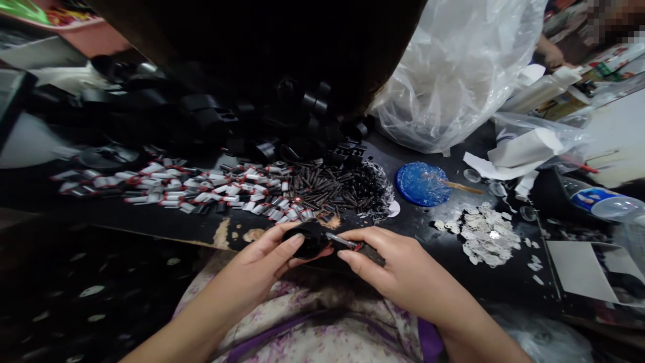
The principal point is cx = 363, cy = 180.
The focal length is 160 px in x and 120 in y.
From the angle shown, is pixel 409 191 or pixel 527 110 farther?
pixel 527 110

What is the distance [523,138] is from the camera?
393 mm

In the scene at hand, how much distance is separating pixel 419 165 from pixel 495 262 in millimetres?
278

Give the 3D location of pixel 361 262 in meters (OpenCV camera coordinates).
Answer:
(-0.002, 0.105, 0.156)

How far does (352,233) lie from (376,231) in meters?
0.027

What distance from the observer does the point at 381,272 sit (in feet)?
0.493

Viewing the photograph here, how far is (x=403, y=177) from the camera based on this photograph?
32.4 cm

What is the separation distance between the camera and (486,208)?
14.33 inches

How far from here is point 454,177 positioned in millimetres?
390

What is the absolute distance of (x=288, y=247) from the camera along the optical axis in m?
0.172

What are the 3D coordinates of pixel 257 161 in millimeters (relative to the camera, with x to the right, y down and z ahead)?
(-168, -40, 255)

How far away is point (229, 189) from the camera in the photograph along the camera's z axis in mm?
221

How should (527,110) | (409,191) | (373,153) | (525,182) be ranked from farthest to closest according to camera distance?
(527,110) > (525,182) > (373,153) > (409,191)

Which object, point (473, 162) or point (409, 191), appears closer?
point (409, 191)

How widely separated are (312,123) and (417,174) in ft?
0.732

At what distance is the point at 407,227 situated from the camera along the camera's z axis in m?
0.291

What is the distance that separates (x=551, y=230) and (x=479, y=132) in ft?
1.387

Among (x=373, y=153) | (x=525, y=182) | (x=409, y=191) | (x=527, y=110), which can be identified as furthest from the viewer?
(x=527, y=110)

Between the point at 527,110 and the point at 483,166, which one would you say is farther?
the point at 527,110

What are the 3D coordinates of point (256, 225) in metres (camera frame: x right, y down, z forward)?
(-0.149, 0.083, 0.227)

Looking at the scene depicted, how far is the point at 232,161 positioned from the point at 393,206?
284mm

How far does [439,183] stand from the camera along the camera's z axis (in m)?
0.317

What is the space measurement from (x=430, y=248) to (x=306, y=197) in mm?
248
